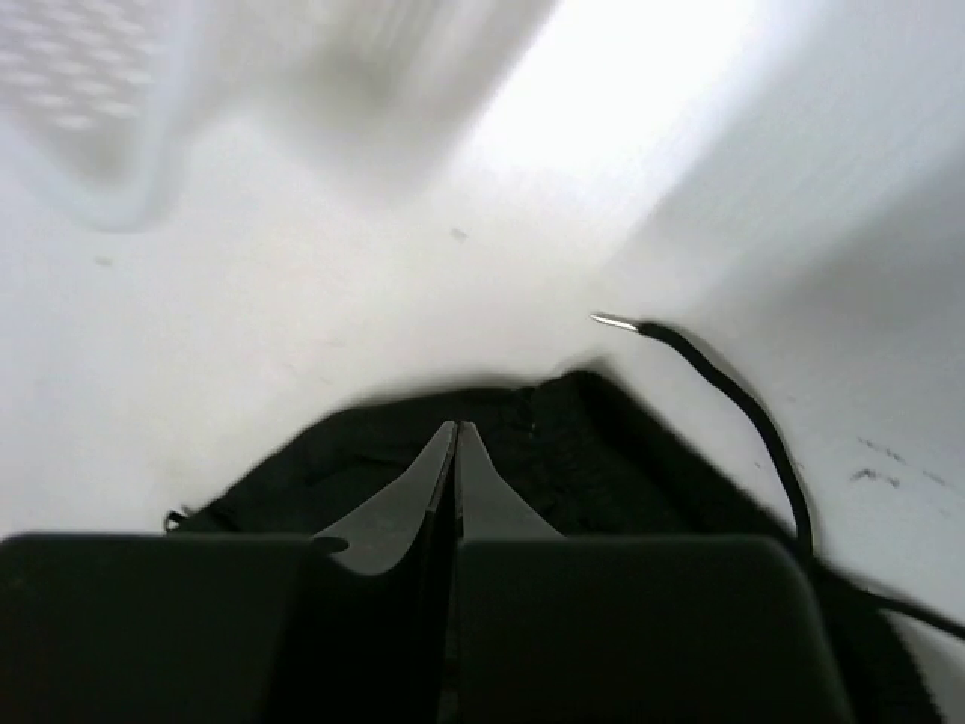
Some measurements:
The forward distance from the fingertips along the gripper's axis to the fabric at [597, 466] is 44 mm.
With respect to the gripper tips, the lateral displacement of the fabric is 56 mm to the right.
